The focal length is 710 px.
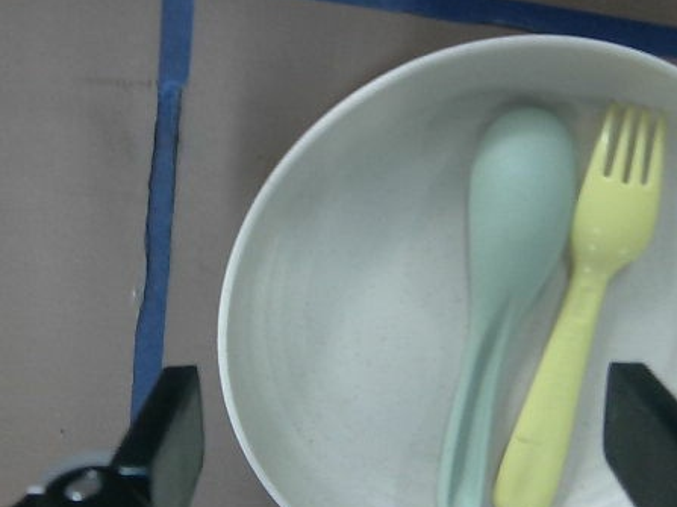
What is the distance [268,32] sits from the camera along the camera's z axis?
0.224m

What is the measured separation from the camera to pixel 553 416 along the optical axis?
0.835ft

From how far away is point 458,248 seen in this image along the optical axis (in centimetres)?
25.2

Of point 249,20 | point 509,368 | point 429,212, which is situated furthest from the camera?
point 509,368

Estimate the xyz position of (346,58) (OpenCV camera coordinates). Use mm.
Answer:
(2, -64, 228)

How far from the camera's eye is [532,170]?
0.224 m

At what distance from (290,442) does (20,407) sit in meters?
0.100

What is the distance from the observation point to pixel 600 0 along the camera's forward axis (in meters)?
0.224

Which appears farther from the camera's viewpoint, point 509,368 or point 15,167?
point 509,368

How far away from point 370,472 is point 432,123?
137mm

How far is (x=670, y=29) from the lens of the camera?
0.748ft

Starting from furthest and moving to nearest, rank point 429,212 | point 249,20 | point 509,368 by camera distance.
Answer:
point 509,368, point 429,212, point 249,20

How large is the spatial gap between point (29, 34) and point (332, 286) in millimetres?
130

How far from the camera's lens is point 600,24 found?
0.745 feet

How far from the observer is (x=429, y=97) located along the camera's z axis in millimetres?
231

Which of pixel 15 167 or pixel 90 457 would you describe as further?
pixel 90 457

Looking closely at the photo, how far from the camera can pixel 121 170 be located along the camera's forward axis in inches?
9.36

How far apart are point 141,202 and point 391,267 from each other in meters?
0.089

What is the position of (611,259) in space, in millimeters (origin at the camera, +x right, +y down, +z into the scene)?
(91, 2, 234)

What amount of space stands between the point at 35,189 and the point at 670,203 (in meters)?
0.220

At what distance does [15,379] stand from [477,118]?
0.620 feet

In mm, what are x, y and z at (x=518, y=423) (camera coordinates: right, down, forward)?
(66, 62, 263)

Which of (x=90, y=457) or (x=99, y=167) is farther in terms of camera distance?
(x=90, y=457)
